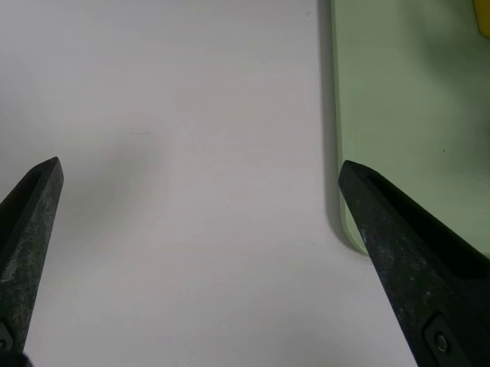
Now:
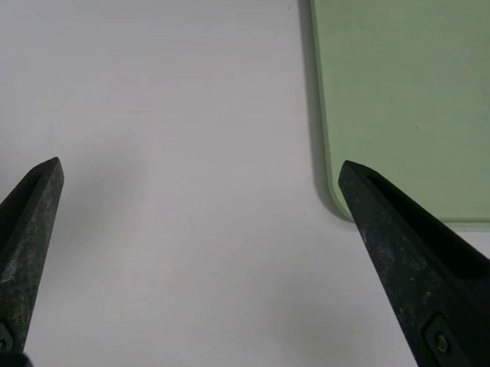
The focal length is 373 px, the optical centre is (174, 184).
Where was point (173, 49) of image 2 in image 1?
[179, 61]
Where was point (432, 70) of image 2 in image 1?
[468, 81]
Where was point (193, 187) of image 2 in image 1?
[195, 211]
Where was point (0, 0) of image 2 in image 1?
[0, 9]
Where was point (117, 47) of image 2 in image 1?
[119, 59]
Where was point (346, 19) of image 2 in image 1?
[371, 23]
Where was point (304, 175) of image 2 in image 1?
[314, 199]
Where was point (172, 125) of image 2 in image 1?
[175, 144]
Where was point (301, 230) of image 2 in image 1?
[308, 259]
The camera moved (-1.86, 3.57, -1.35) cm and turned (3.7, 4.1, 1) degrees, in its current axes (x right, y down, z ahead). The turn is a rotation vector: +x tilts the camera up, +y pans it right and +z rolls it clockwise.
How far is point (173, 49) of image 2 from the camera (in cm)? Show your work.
In image 1: (179, 61)
Lens distortion: small
With the camera's turn undone = (179, 61) rotated by (-3.7, -4.1, -1) degrees = (151, 87)
Shift in y = 87 - 49 = 38 px
Pixels from centre = 87 - 184 = -97 px
Depth = (focal length * move down - pixels from centre * move ahead) / shift = (373 * 3.57 - (-97) * (-1.35)) / 38 = (1331.61 - 130.95) / 38 = 1200.66 / 38 = 31.6 cm
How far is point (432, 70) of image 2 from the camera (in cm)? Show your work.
In image 1: (468, 81)
Lens distortion: small
With the camera's turn undone = (468, 81) rotated by (-3.7, -4.1, -1) degrees = (421, 106)
Shift in y = 106 - 70 = 36 px
Pixels from centre = 106 - 184 = -78 px
Depth = (focal length * move down - pixels from centre * move ahead) / shift = (373 * 3.57 - (-78) * (-1.35)) / 36 = (1331.61 - 105.3) / 36 = 1226.31 / 36 = 34.1 cm
